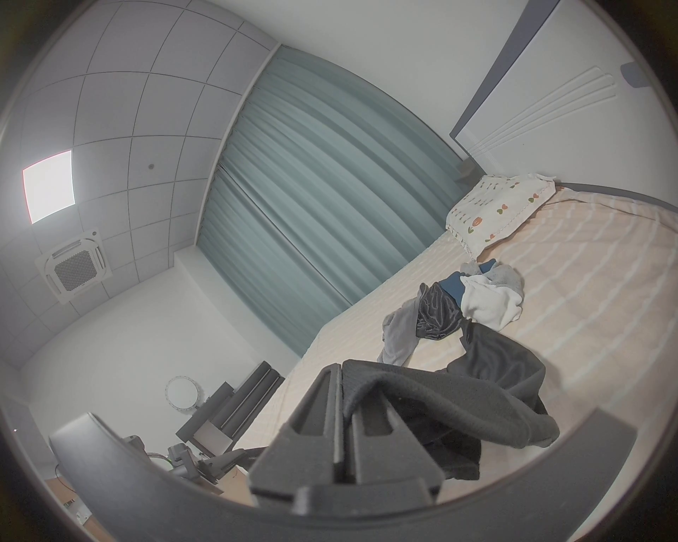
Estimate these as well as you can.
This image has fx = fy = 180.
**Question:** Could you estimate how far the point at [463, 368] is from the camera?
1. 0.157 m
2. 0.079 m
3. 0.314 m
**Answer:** 3

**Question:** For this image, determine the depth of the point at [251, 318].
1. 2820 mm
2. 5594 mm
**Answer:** 1

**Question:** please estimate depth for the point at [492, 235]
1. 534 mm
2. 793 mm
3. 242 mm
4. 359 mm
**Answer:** 1

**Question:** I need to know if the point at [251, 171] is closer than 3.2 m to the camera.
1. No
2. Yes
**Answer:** 2

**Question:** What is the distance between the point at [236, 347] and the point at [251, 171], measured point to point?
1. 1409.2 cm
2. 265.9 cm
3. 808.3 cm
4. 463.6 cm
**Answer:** 2

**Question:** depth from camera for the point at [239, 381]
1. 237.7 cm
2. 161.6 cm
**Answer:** 1

